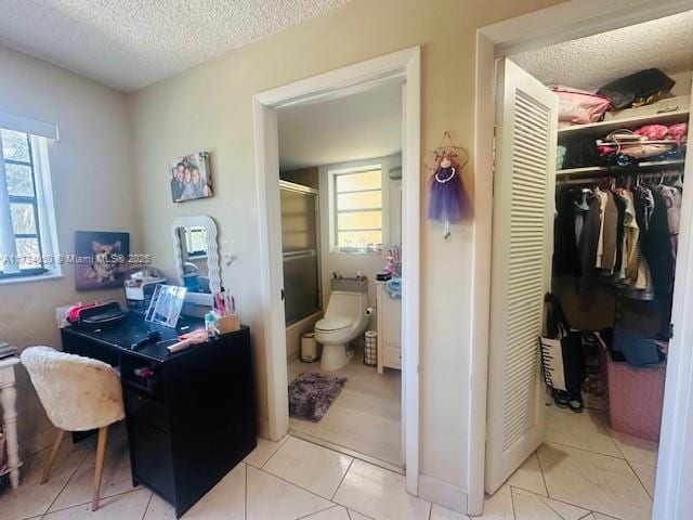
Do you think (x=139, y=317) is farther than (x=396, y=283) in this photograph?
No

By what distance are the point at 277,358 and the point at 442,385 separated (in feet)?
3.22

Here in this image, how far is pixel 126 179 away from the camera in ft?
6.81

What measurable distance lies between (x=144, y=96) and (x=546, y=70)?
2733mm

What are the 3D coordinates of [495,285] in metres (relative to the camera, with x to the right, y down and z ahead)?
(0.66, 0.11, 1.21)

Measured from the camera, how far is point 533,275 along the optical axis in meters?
1.43

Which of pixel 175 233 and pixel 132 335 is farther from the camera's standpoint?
pixel 175 233

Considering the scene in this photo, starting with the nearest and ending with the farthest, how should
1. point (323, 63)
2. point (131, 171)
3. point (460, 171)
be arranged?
point (460, 171) < point (323, 63) < point (131, 171)

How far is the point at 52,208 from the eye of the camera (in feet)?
5.71

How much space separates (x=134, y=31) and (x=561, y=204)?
278 centimetres

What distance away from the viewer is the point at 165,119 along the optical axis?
191 cm

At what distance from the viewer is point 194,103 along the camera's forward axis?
1772 mm

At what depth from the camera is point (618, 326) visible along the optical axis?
2021mm

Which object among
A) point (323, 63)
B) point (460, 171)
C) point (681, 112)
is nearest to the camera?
point (460, 171)

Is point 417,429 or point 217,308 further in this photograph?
point 217,308

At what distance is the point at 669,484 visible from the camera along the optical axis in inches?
39.3

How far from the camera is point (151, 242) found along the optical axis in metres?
2.11

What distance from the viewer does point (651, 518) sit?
1189mm

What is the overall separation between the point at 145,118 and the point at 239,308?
156cm

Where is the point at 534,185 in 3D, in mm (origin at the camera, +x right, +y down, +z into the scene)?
(941, -371, 1373)

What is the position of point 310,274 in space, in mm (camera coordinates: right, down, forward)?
(-444, 179, 3354)

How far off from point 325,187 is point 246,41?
1880 millimetres

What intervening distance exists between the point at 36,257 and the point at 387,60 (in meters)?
2.35
